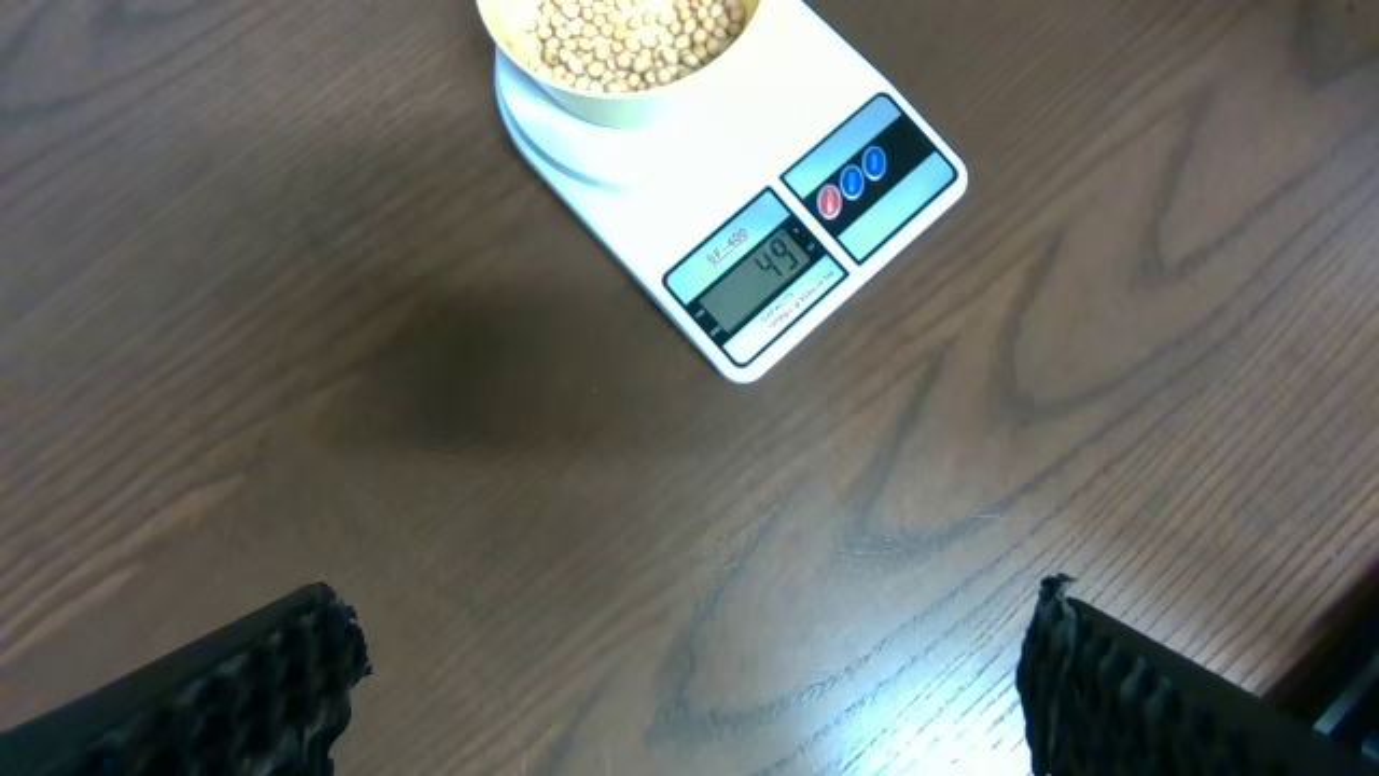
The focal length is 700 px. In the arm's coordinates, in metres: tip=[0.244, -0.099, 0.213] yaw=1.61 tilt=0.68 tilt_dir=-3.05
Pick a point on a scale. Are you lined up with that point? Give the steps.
Scale: pixel (798, 240)
Spot straight below the gripper: (711, 575)
Offset right in the picture ≈ 0.039 m
Offset up in the picture ≈ 0.149 m
Picture right, in the arm's axes = (cos(yaw), sin(yaw)) = (cos(1.61), sin(1.61)) = (-0.039, 0.999)
Picture up, in the arm's axes = (-sin(yaw), cos(yaw)) = (-0.999, -0.039)
Move = offset right × picture right + offset up × picture up = 0.039 × (-0.039, 0.999) + 0.149 × (-0.999, -0.039) = (-0.150, 0.033) m
Goal = tip + move = (0.244, -0.099) + (-0.150, 0.033) = (0.094, -0.066) m
Distance to move = √((-0.150)² + 0.033²) = 0.154 m
Lined up (within 0.02 m)? 0.154 ≥ 0.02, so no
